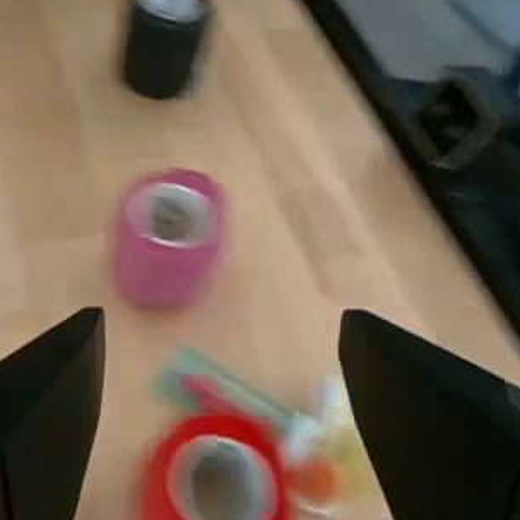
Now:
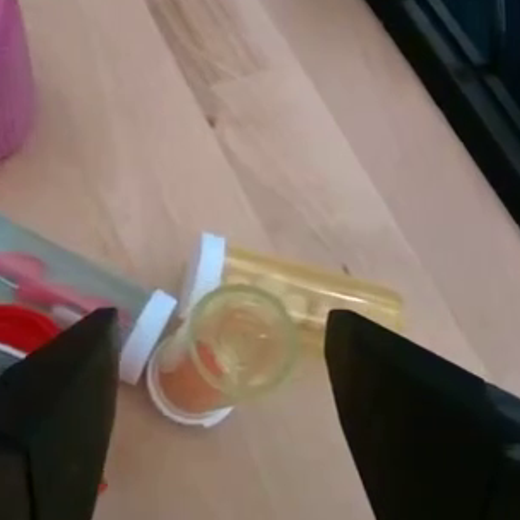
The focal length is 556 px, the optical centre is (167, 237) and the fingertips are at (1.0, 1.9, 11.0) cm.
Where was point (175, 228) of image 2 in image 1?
[297, 365]
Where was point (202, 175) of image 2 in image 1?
[316, 328]
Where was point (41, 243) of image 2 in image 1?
[217, 370]
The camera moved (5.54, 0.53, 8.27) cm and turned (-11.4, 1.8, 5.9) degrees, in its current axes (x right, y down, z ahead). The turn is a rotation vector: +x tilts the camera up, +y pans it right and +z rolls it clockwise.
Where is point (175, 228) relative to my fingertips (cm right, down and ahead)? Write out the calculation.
In image 1: (297, 365)
Lens distortion: small
Without the rotation = (297, 365) rotated by (11.4, -1.8, -5.9) degrees = (282, 239)
Disparity in x = 282 - 175 = 107 px
Pixels from centre = 282 - 167 = 115 px
Depth = (focal length · move right - pixels from centre · move ahead) / disparity = (556 · 5.54 - 115 · 8.27) / 107 = (3080.24 - 951.05) / 107 = 2129.19 / 107 = 19.9 cm
Right of the camera = (x - centre x) · depth / focal length = (175 - 167) · 19.9 / 556 = 0.3 cm
Down from the camera = (y - centre y) · depth / focal length = (228 - 237) · 19.9 / 556 = -0.3 cm
Offset = (right, down, depth) - fingertips = (0.3, -0.3, 19.9) - (1.0, 1.9, 11.0) = (-0.7, -2.2, 8.9) cm
If I closed now, would that point be between the fingertips? no
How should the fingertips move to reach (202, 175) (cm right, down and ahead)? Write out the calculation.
In image 1: (316, 328)
Lens distortion: small
Without the rotation = (316, 328) rotated by (11.4, -1.8, -5.9) degrees = (299, 202)
Disparity in x = 299 - 202 = 97 px
Pixels from centre = 299 - 167 = 132 px
Depth = (focal length · move right - pixels from centre · move ahead) / disparity = (556 · 5.54 - 132 · 8.27) / 97 = (3080.24 - 1091.64) / 97 = 1988.6 / 97 = 20.5 cm
Right of the camera = (x - centre x) · depth / focal length = (202 - 167) · 20.5 / 556 = 1.3 cm
Down from the camera = (y - centre y) · depth / focal length = (175 - 237) · 20.5 / 556 = -2.3 cm
Offset = (right, down, depth) - fingertips = (1.3, -2.3, 20.5) - (1.0, 1.9, 11.0) = (0.3, -4.2, 9.5) cm
If I closed now, would that point be between the fingertips? no
